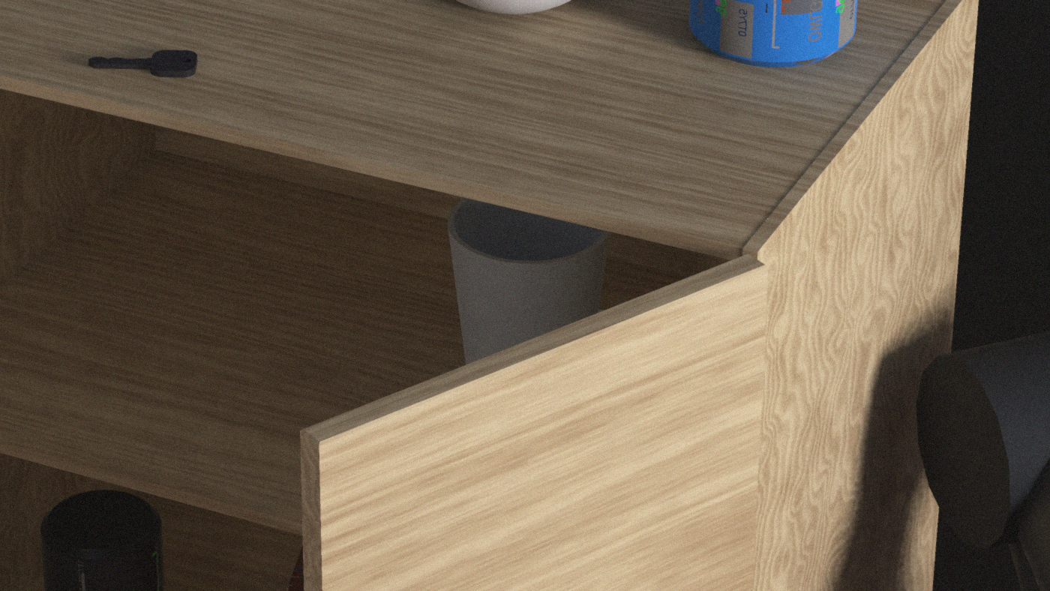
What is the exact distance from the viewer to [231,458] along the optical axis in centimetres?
196.7

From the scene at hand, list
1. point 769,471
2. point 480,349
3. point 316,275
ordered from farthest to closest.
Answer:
point 316,275 > point 480,349 > point 769,471

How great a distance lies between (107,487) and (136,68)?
484 millimetres

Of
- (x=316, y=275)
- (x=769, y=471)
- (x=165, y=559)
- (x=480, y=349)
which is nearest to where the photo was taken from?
(x=769, y=471)

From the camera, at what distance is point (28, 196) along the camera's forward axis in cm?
211.9

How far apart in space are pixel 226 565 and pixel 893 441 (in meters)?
0.456

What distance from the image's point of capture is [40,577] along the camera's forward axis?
223.6cm

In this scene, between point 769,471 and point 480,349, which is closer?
point 769,471

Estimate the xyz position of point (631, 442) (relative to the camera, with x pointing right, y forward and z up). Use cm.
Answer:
(4.7, 170.5, -6.6)

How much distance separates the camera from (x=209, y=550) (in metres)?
2.276

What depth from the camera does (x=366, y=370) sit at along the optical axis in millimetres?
2041

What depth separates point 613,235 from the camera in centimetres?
213.9

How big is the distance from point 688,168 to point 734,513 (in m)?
0.163

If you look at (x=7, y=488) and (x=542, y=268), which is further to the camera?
(x=7, y=488)

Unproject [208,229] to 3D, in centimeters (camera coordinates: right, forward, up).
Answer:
(-18.0, 216.9, 3.7)

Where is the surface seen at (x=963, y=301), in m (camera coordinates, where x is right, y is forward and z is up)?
(0.267, 2.323, -0.003)

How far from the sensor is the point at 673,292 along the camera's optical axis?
1691 mm

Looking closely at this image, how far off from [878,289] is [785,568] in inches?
5.99

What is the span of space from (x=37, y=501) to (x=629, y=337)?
63.7cm

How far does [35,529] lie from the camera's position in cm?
221.7

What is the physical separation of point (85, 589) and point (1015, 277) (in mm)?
597

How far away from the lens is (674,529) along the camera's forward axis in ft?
5.737

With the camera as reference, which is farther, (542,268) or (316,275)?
(316,275)
